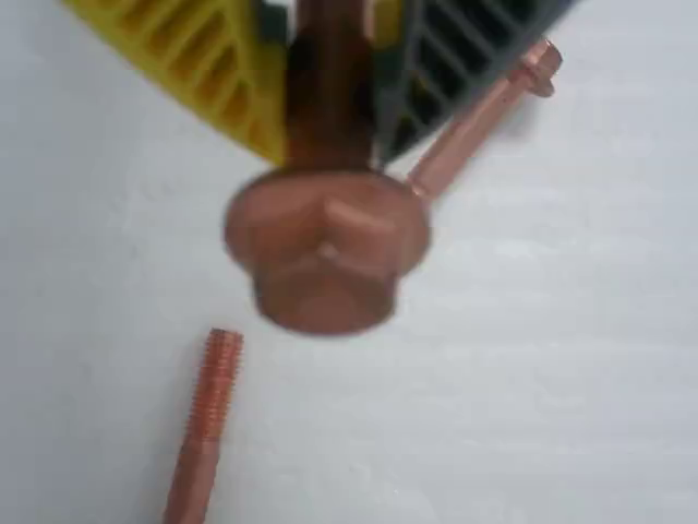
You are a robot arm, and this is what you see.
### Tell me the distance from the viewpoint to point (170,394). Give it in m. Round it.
Point (170,394) sits about 0.27m away.

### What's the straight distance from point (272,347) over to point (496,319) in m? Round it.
My estimate is 0.12m.

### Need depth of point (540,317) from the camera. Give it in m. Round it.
It's about 0.25m away.

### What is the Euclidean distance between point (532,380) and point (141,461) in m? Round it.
About 0.21m, straight-line.

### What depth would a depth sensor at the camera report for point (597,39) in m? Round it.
About 0.26m from the camera.

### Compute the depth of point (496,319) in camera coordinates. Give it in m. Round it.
Its depth is about 0.25m.

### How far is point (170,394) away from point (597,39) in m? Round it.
My estimate is 0.29m.

